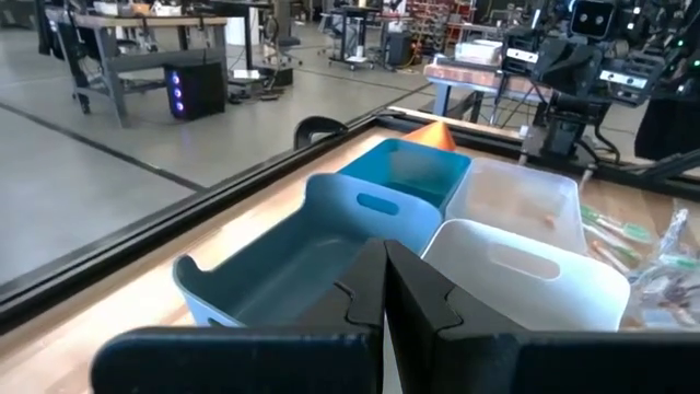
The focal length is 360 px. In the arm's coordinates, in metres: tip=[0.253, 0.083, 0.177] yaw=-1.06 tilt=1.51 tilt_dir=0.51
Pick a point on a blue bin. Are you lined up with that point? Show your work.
Blue bin: pixel (273, 279)
Spot straight below the gripper: below the image
Offset right in the image ≈ -0.070 m
Offset up in the image ≈ 0.182 m
Image right, in the arm's axes = (cos(yaw), sin(yaw)) = (cos(-1.06), sin(-1.06)) = (0.489, -0.872)
Image up, in the arm's axes = (-sin(yaw), cos(yaw)) = (0.872, 0.489)
Move = offset right * image right + offset up * image up = -0.070 * (0.489, -0.872) + 0.182 * (0.872, 0.489) = (0.124, 0.150) m
Goal = tip + move = (0.253, 0.083) + (0.124, 0.150) = (0.377, 0.233) m
Length of the move = sqrt(0.124^2 + 0.150^2) = 0.195 m
Lined up (within 0.02 m)? 0.195 >= 0.02, so no
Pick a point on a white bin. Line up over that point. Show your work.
White bin: pixel (548, 286)
Spot straight below the gripper: below the image
Offset right in the image ≈ 0.163 m
Offset up in the image ≈ 0.147 m
Image right, in the arm's axes = (cos(yaw), sin(yaw)) = (cos(-1.06), sin(-1.06)) = (0.489, -0.872)
Image up, in the arm's axes = (-sin(yaw), cos(yaw)) = (0.872, 0.489)
Move = offset right * image right + offset up * image up = 0.163 * (0.489, -0.872) + 0.147 * (0.872, 0.489) = (0.208, -0.070) m
Goal = tip + move = (0.253, 0.083) + (0.208, -0.070) = (0.461, 0.013) m
Length of the move = sqrt(0.208^2 + (-0.070)^2) = 0.219 m
Lined up to begin with (within 0.02 m)? 0.219 >= 0.02, so no
